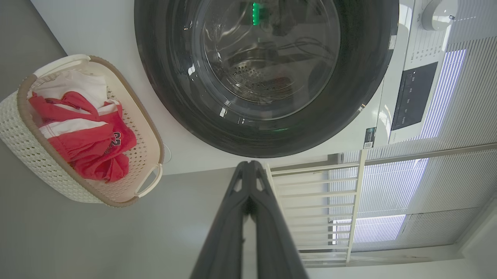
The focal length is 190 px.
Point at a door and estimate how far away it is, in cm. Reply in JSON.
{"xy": [349, 97], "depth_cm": 37.6}
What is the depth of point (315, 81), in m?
0.40
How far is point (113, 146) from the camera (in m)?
0.40
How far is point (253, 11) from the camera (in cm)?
36.8
